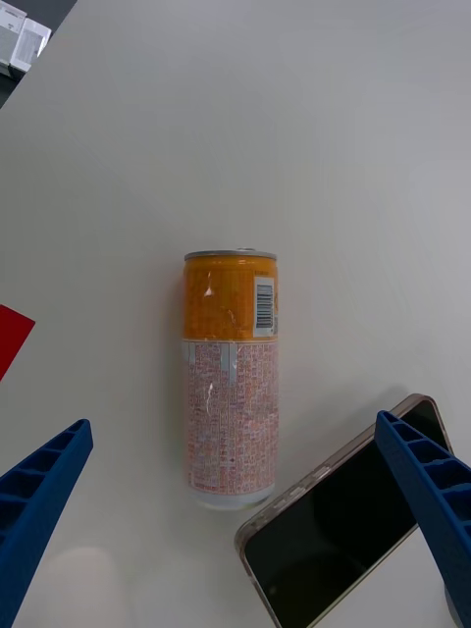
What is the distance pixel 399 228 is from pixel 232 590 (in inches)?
11.18

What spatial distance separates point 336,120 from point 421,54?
10.8cm

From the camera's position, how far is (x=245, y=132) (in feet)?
0.818

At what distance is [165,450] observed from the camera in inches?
9.11

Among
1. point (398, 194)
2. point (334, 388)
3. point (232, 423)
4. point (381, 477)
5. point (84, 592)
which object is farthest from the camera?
point (398, 194)

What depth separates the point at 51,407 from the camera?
0.208 m

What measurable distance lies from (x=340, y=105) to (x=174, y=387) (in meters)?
0.231

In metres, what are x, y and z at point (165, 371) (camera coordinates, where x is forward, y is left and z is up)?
(0.231, 0.041, -0.034)

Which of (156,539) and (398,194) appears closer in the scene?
(156,539)

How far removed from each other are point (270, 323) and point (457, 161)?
247 millimetres

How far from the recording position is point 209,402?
0.195 m

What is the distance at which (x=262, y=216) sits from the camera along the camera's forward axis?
25.4 cm

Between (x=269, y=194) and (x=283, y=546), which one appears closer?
(x=283, y=546)

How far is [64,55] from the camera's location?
209 mm

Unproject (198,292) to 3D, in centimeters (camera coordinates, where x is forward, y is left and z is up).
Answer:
(19.8, 1.8, 1.1)

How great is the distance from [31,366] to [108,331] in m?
0.043

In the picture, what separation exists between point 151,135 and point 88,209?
0.059 metres

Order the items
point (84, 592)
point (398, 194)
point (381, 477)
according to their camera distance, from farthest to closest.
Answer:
point (398, 194) > point (381, 477) > point (84, 592)

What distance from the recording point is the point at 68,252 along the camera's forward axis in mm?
211

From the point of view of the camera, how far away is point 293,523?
0.726 feet

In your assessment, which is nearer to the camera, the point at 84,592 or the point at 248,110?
the point at 84,592

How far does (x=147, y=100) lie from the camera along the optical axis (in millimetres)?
226

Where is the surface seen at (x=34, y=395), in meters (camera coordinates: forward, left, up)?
(0.205, 0.107, -0.044)
